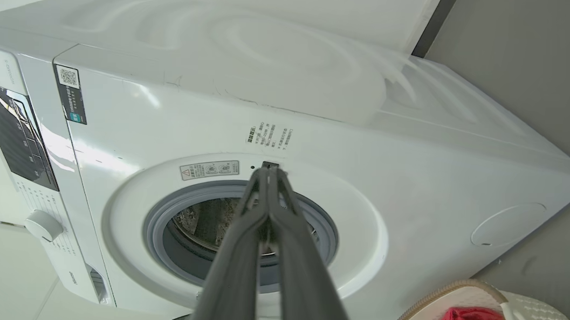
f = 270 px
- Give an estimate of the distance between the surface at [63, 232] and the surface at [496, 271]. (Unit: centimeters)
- ~78.7 cm
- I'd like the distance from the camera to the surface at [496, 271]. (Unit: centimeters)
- The surface at [496, 271] sits about 52.1 cm away.
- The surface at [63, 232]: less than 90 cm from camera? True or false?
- true
